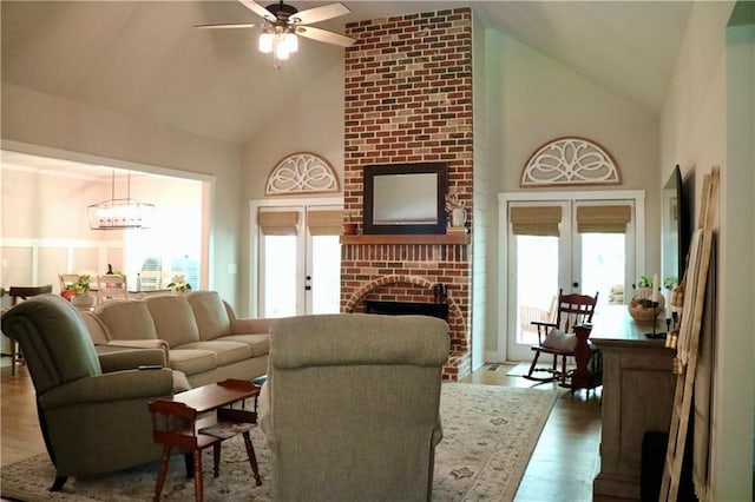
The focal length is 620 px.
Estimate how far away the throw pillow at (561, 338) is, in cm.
592.6
